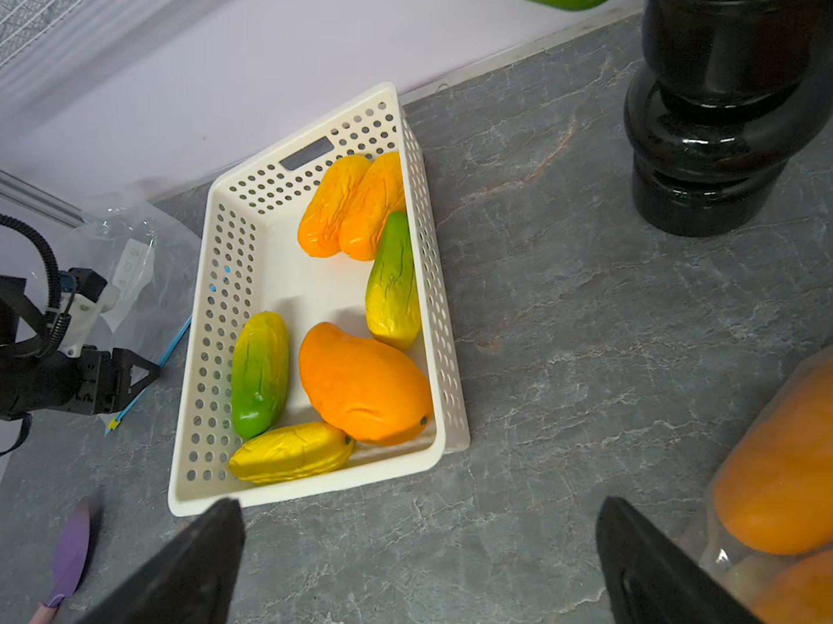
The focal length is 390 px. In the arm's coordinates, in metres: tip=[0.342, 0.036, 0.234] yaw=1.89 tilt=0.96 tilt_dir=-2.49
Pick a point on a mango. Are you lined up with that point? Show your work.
Mango: pixel (365, 384)
Going straight down, the gripper lands at: (548, 504)
Error right in the image ≈ -0.117 m
Error up in the image ≈ 0.077 m
Image right, in the arm's axes = (cos(yaw), sin(yaw)) = (cos(1.89), sin(1.89)) = (-0.314, 0.949)
Image up, in the arm's axes = (-sin(yaw), cos(yaw)) = (-0.949, -0.314)
Move = error right × image right + error up × image up = -0.117 × (-0.314, 0.949) + 0.077 × (-0.949, -0.314) = (-0.036, -0.135) m
Goal = tip + move = (0.342, 0.036) + (-0.036, -0.135) = (0.306, -0.099) m
Distance to move = √((-0.036)² + (-0.135)²) = 0.140 m
Lined up (within 0.02 m)? 0.140 ≥ 0.02, so no
